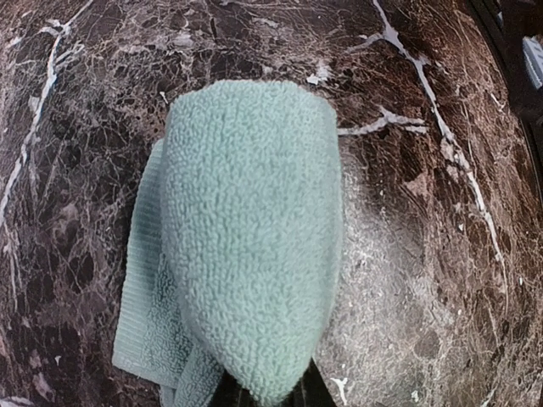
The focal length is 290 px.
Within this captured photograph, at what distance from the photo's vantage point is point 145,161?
0.414 feet

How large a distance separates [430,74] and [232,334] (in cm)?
18.8

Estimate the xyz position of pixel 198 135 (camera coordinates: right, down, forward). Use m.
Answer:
(-0.015, -0.016, 0.066)

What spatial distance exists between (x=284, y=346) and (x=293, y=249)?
2.4 cm

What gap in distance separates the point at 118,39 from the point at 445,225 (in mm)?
214

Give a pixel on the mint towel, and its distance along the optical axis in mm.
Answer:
(250, 229), 65 mm

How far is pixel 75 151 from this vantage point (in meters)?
0.123

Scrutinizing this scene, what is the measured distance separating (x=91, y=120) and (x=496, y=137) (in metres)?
0.251

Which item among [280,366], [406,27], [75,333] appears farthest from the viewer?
[406,27]

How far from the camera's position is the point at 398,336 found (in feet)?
0.401

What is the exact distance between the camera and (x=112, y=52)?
13.6 centimetres

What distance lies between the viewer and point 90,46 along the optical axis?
13.6cm

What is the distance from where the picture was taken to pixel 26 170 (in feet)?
0.388

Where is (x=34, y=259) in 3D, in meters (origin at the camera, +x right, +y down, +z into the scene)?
(-0.114, 0.027, 0.111)

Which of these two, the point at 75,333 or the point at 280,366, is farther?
the point at 75,333

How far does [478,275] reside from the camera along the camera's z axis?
0.435 ft

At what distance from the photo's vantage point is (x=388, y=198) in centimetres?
13.5

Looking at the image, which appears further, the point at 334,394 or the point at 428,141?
the point at 428,141
